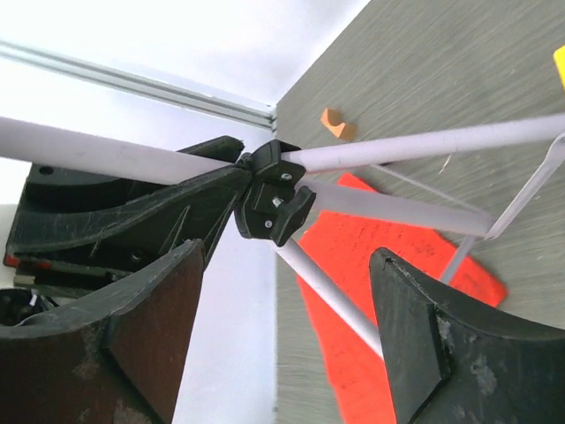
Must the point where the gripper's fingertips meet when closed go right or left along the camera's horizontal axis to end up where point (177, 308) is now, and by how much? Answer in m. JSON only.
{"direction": "left", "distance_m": 0.034}

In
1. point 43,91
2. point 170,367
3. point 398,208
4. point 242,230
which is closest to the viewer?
point 170,367

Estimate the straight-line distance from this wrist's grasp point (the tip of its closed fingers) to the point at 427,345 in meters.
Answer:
0.07

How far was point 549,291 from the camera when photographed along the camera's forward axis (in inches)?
12.31

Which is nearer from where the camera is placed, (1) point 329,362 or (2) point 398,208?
(2) point 398,208

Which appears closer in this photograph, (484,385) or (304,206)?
(484,385)

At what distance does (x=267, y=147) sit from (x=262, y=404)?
2.256 ft

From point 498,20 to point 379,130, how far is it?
0.20 m

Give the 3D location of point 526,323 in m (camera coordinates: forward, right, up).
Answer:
(0.077, 0.051, -0.023)

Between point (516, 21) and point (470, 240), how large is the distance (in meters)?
0.23

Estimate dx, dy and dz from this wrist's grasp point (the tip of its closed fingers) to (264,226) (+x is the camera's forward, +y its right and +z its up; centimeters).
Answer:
(7.4, -1.1, 0.9)

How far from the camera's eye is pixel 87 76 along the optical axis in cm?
76.8

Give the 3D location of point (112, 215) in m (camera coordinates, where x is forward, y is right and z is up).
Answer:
(0.202, -0.089, -0.002)

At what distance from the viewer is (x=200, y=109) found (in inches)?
34.31

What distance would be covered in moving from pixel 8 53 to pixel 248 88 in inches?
17.88

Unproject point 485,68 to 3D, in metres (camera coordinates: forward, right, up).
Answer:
(0.400, 0.217, 0.154)

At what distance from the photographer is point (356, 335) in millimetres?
521

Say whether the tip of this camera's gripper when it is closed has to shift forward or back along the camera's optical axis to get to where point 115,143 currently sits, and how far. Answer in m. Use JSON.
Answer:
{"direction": "forward", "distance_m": 0.045}

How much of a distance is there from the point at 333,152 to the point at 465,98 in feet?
0.93

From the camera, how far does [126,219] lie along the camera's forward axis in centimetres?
20.0

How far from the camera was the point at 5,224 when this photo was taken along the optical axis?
20.8cm

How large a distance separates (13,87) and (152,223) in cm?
69.2

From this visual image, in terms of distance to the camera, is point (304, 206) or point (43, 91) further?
point (43, 91)

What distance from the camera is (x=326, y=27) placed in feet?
2.25

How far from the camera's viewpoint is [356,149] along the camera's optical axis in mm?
217

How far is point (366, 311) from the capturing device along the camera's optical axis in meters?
0.51

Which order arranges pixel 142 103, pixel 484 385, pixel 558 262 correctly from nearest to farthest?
1. pixel 484 385
2. pixel 558 262
3. pixel 142 103
